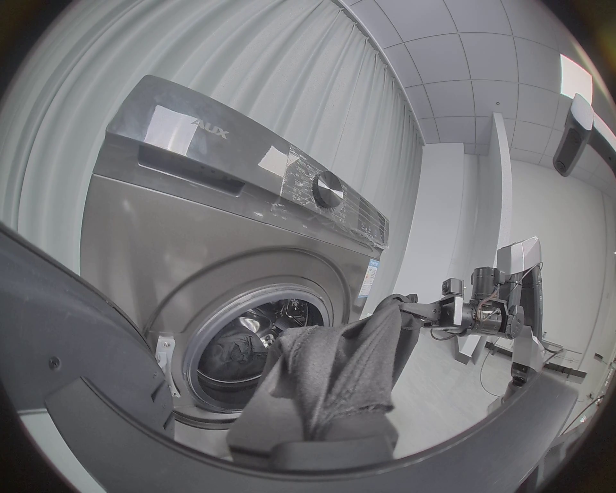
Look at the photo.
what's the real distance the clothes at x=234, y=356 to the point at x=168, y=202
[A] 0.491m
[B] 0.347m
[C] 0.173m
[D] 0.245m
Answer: [A] 0.491m
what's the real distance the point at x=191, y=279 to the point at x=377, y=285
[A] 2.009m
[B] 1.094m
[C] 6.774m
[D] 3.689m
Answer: [A] 2.009m
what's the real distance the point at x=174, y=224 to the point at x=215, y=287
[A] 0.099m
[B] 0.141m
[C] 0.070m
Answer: [A] 0.099m
